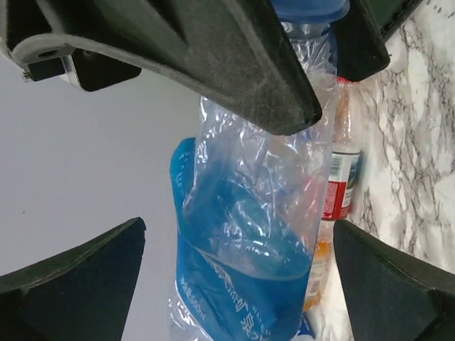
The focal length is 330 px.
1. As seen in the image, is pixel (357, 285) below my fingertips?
yes
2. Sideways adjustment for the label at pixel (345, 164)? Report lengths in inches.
4.7 inches right
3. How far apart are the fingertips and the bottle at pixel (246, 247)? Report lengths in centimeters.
4.1 centimeters
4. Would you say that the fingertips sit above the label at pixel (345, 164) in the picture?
no
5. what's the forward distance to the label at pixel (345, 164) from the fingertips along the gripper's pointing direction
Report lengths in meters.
0.198 meters
